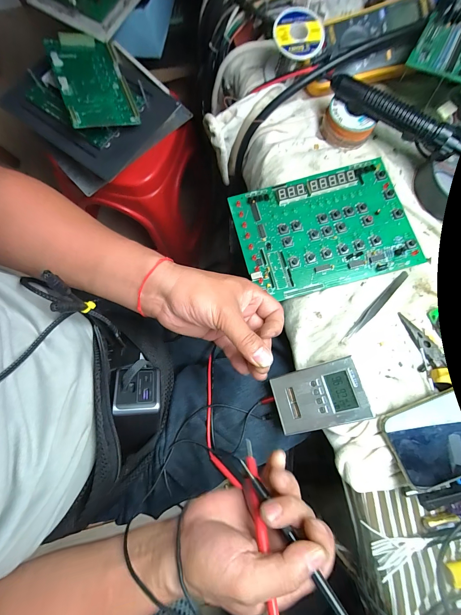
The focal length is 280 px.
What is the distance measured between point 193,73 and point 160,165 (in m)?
0.262

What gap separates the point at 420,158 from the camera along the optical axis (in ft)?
1.299

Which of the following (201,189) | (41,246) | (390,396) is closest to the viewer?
(41,246)

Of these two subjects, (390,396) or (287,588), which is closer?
(287,588)

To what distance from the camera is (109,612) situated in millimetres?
223

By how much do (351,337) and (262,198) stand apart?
215 millimetres

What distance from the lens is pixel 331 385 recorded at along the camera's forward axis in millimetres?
318

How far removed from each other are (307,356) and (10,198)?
357 mm

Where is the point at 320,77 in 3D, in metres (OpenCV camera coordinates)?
(0.121, -0.310, 0.376)

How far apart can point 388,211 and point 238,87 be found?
310mm

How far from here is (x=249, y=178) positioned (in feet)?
1.455

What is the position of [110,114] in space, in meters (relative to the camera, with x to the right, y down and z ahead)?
(-0.217, -0.350, 0.507)

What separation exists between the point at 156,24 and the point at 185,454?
2.722 feet

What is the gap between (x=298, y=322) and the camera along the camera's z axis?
1.181 feet

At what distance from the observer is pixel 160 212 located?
0.702 metres

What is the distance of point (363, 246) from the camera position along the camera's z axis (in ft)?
1.170

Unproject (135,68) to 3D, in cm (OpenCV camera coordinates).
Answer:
(-19.9, -50.0, 58.4)

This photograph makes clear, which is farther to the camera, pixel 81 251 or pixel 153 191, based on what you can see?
pixel 153 191

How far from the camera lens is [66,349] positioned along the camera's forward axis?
10.58 inches

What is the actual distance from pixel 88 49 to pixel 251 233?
0.492 metres

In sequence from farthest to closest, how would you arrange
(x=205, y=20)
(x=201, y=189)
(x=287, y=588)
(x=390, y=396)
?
(x=201, y=189) > (x=205, y=20) > (x=390, y=396) > (x=287, y=588)

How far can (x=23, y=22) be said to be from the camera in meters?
1.191

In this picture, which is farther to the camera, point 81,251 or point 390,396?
point 390,396
